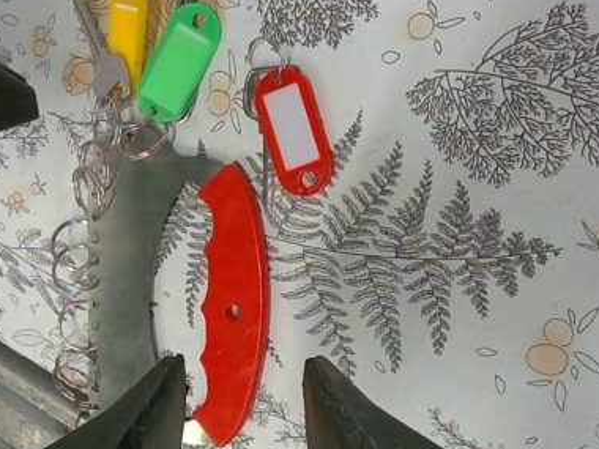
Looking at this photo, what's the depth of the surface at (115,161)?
Depth: 0.270 m.
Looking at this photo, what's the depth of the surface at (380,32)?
Depth: 0.229 m.
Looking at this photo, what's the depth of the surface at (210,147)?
Depth: 0.255 m.
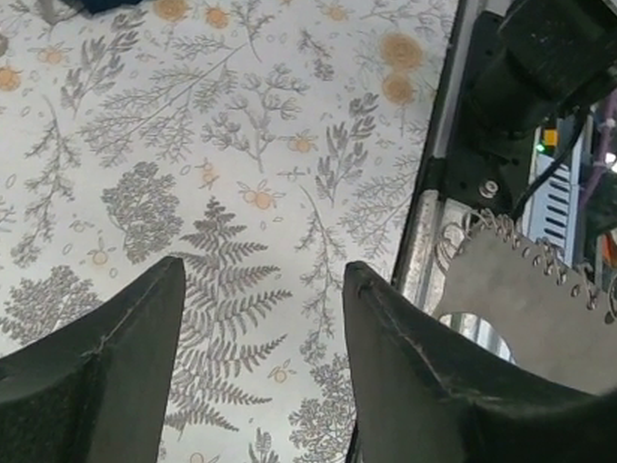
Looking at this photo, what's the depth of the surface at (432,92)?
Depth: 0.504 m.
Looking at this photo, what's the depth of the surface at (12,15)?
Depth: 0.427 m.
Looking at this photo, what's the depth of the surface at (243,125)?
Depth: 0.446 m.
